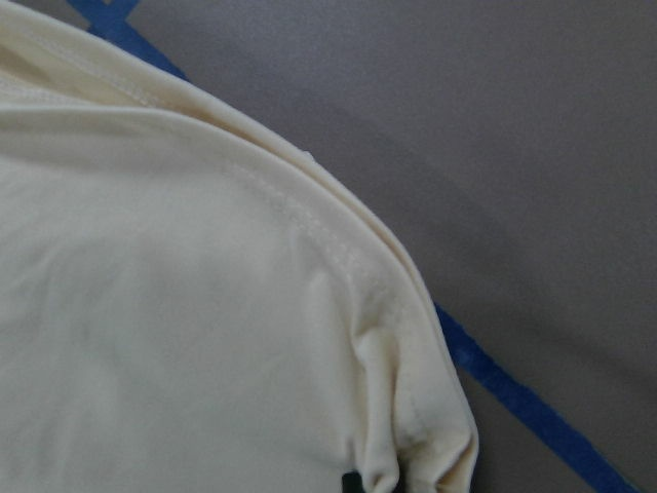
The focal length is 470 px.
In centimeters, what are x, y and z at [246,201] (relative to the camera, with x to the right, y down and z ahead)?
(-2.9, -1.5, 16.4)

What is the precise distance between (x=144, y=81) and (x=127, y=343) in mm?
94

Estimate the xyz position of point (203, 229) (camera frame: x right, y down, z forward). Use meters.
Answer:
(-0.044, -0.005, 0.166)

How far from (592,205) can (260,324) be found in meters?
0.114

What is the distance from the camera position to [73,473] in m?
0.168

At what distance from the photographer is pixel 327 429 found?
0.148 metres

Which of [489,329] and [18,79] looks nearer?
[489,329]

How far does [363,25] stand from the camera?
170 millimetres

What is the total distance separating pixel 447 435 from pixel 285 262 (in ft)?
0.237

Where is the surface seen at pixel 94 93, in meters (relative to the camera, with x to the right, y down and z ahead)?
(-0.088, -0.057, 0.178)

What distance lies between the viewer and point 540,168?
15.4cm

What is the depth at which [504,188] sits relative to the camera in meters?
0.155

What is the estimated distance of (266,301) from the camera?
15.9 cm

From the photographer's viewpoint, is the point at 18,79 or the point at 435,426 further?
the point at 18,79

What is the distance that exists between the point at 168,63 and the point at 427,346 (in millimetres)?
141

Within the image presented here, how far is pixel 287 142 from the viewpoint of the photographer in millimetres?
170

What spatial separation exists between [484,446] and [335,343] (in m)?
0.057

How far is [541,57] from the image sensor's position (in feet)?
0.517

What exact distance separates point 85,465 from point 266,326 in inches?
3.26

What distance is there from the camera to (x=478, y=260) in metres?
0.155
